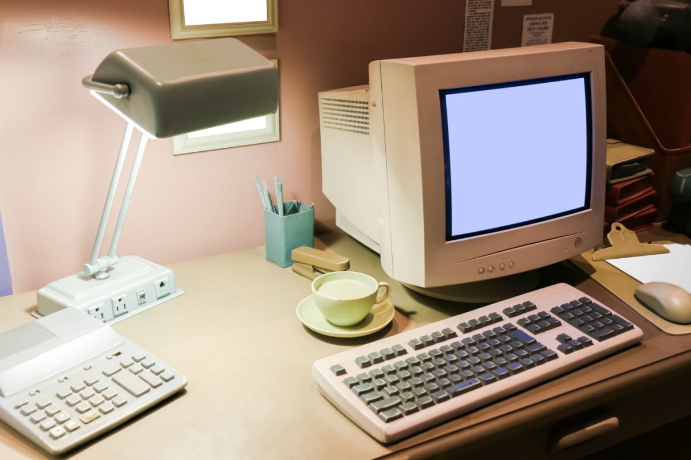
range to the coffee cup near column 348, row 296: 1.53 m
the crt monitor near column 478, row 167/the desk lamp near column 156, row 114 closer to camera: the desk lamp
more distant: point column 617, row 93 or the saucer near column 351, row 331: point column 617, row 93
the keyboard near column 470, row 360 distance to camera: 1.39 m
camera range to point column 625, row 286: 1.65 m
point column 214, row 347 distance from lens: 1.47 m
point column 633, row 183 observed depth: 1.87 m
